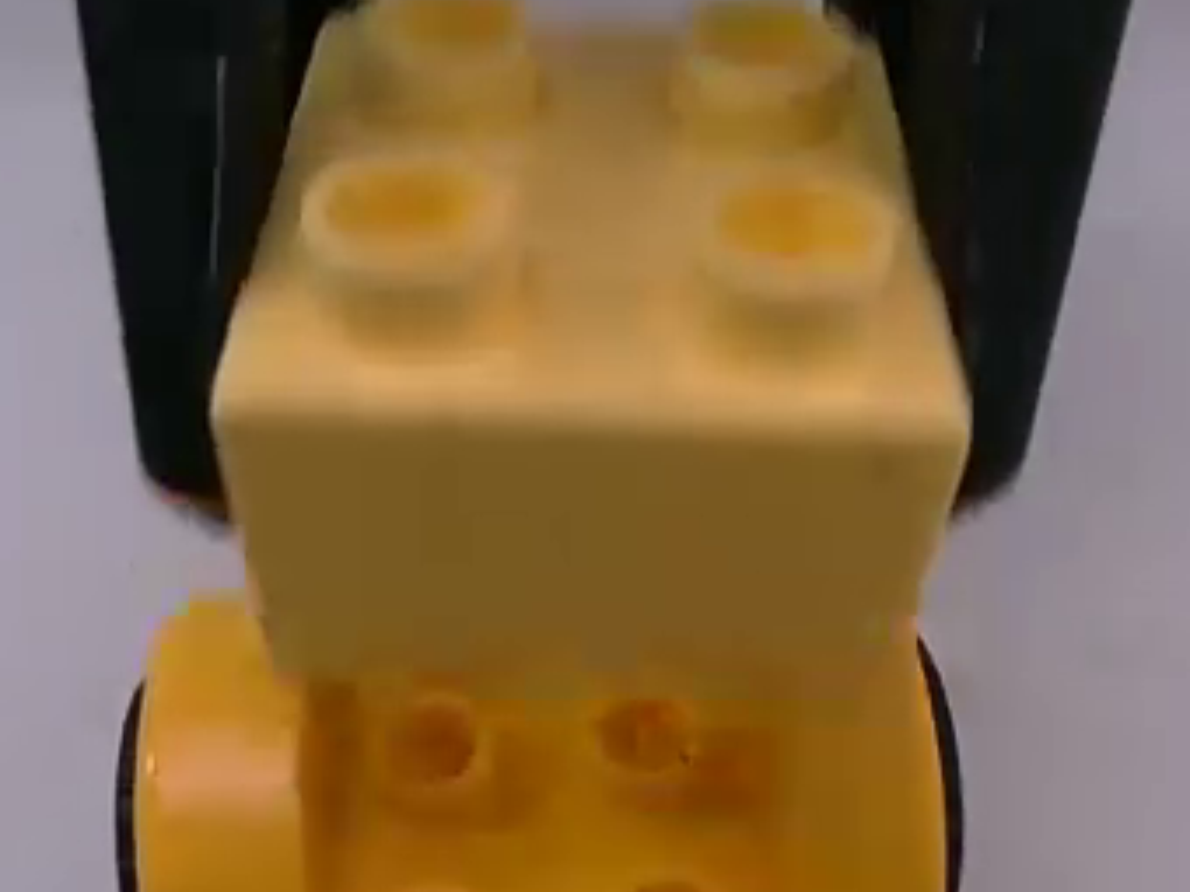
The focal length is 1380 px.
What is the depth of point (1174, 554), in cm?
14.1
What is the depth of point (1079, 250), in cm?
17.2
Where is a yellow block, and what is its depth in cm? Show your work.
Position in the image: (593, 379)
Opposite edges: (234, 330), (955, 349)
Apparent size = √((955 - 234)² + (349 - 330)²) = 721 px
Actual size ≈ 3.3 cm
Distance from the camera = focal length × actual size / apparent size = 1380 × 3.3 / 721 = 6.3 cm
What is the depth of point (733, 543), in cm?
6.6
